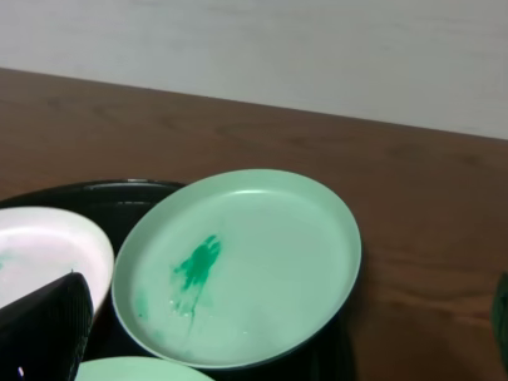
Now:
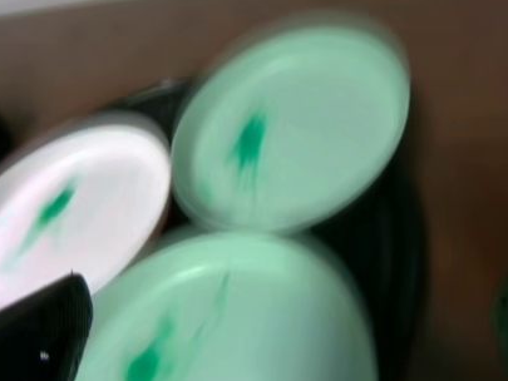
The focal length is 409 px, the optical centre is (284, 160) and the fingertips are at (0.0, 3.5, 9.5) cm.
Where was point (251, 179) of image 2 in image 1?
[193, 303]
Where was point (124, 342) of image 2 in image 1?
out of view
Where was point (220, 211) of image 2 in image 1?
[151, 329]
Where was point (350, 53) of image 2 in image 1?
[314, 203]
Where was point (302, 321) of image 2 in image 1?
out of view
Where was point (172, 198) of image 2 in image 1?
[104, 303]
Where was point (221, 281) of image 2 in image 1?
out of view
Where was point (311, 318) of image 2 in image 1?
out of view
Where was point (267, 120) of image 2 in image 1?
[222, 245]
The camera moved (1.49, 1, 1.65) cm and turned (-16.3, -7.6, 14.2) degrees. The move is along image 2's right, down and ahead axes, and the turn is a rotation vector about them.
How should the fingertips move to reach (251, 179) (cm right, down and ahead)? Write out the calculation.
In image 1: (193, 303)
Lens distortion: small
Corrected for the turn = (193, 303) rotated by (16.3, 7.6, -14.2) degrees = (273, 191)
Shift in x = 273 - 251 = 22 px
Pixels from centre = 273 - 284 = -11 px
Depth = (focal length * move right - pixels from centre * move ahead) / shift = (409 * 1.49 - (-11) * 1.65) / 22 = (609.41 - (-18.15)) / 22 = 627.56 / 22 = 28.5 cm
Right of the camera = (x - centre x) * depth / focal length = (251 - 284) * 28.5 / 409 = -2.3 cm
Down from the camera = (y - centre y) * depth / focal length = (179 - 160) * 28.5 / 409 = 1.3 cm
Offset = (right, down, depth) - fingertips = (-2.3, 1.3, 28.5) - (0.0, 3.5, 9.5) = (-2.3, -2.2, 19.0) cm
Would the fingertips close on that exact spot? no
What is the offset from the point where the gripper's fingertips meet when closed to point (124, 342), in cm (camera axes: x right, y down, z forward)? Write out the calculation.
In image 1: out of view, so can't triangulate
Depth by eye ≈ 23.2 cm
Right of the camera ≈ -9.2 cm
Down from the camera ≈ 10.5 cm
Offset = (right, down, depth) - fingertips = (-9.2, 10.5, 23.2) - (0.0, 3.5, 9.5) = (-9.2, 7.0, 13.7) cm
Would the fingertips close on that exact spot? no
